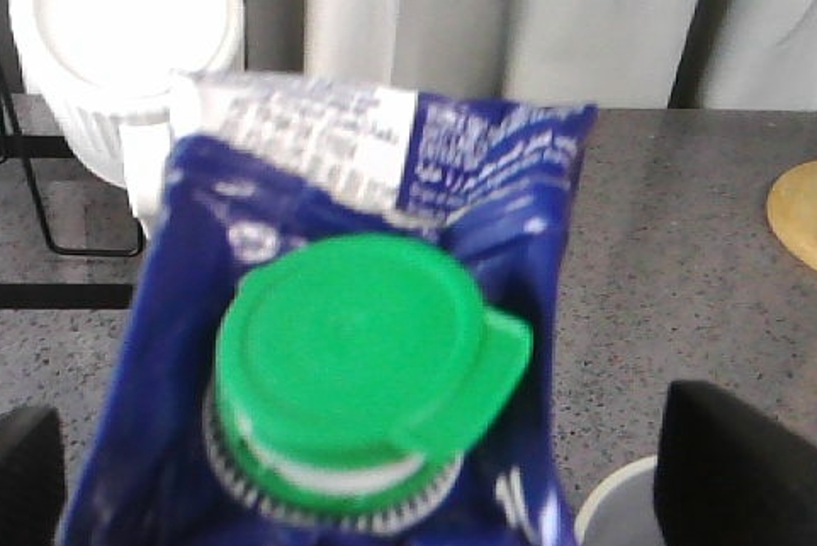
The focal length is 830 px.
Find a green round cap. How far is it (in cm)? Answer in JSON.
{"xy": [369, 364], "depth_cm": 9.2}
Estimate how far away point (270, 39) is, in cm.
53.0
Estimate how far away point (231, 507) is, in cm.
8.7
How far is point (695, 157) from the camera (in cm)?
51.8
